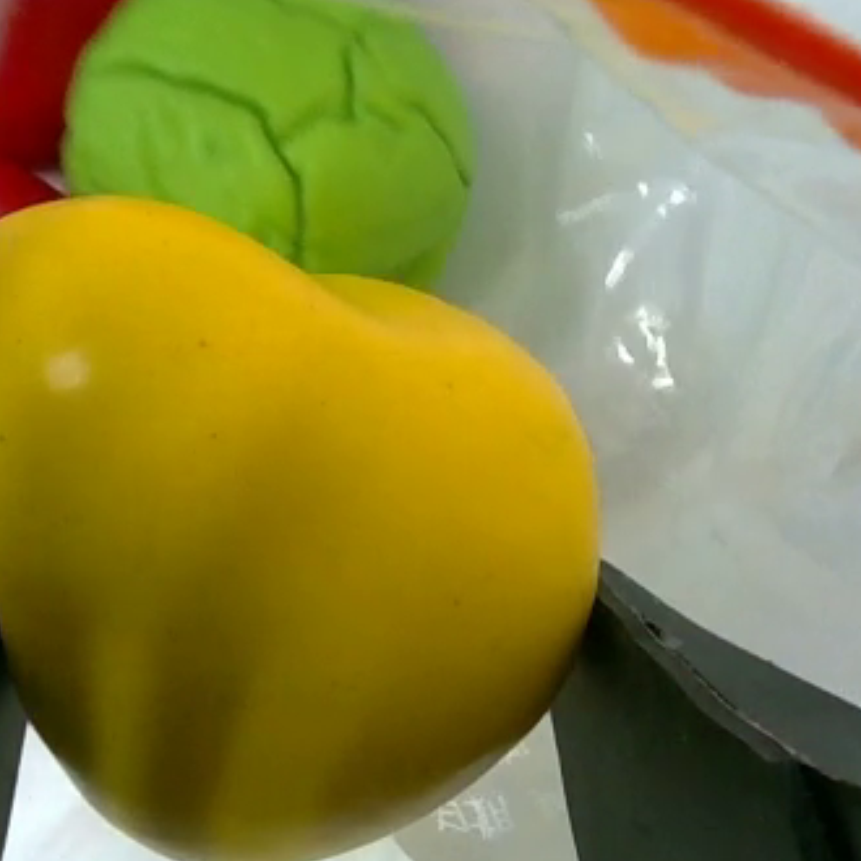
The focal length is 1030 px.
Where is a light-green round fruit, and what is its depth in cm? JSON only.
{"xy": [288, 113], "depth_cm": 15.4}
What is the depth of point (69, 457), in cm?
9.5
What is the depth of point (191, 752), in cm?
10.3
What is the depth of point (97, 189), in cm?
16.5
